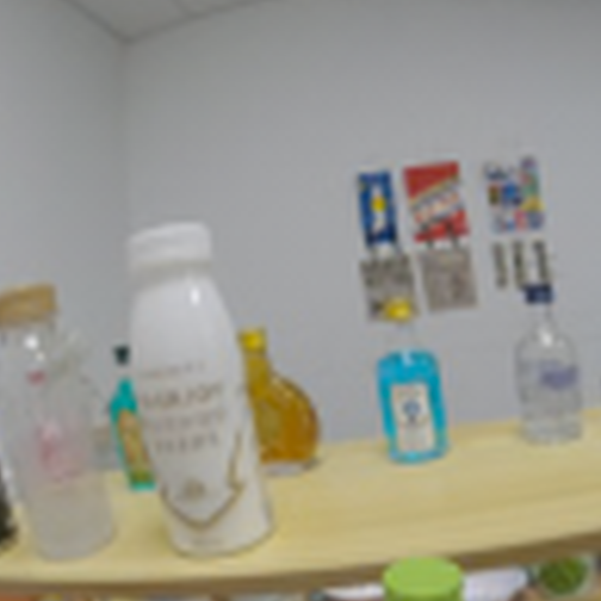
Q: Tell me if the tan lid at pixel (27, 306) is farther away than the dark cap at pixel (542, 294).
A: no
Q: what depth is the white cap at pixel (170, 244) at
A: 23.0 cm
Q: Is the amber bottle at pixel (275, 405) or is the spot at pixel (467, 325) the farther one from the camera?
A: the spot at pixel (467, 325)
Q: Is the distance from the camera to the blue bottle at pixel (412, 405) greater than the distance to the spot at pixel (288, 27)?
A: no
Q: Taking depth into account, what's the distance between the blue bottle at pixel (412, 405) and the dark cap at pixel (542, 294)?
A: 10.4 cm
